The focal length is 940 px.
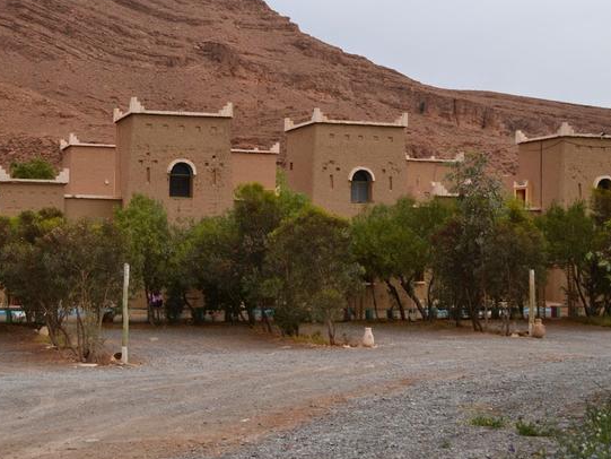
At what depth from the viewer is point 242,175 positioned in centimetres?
4106

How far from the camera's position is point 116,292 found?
21.8 metres

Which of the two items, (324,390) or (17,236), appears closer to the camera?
(324,390)

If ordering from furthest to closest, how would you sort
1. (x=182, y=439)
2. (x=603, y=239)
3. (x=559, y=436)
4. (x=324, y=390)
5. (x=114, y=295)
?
(x=603, y=239), (x=114, y=295), (x=324, y=390), (x=182, y=439), (x=559, y=436)

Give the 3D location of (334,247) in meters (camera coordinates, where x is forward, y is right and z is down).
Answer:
(24.60, 0.76, 0.45)

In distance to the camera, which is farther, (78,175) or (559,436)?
(78,175)

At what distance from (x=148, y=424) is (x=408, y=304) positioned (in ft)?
87.0

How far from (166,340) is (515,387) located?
14.0 meters

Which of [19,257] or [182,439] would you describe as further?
[19,257]

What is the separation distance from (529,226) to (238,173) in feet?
49.3

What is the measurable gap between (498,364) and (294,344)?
28.0 feet

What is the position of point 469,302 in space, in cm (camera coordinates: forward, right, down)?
(3040, 522, 231)

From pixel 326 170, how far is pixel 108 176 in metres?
10.2

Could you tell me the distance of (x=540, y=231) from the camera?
31.7 metres

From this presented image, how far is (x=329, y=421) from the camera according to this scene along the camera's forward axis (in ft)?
35.3

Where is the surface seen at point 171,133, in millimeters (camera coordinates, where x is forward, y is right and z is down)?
(33297, -4829, -3427)

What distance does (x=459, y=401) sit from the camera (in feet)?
38.1

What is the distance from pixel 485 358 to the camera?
19037mm

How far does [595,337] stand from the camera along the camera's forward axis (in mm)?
27945

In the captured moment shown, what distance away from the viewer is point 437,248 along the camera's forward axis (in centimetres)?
2997

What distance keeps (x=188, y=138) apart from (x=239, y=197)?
16.7ft

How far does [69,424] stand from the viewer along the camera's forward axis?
11349mm

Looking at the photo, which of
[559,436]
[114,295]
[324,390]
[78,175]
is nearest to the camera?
[559,436]
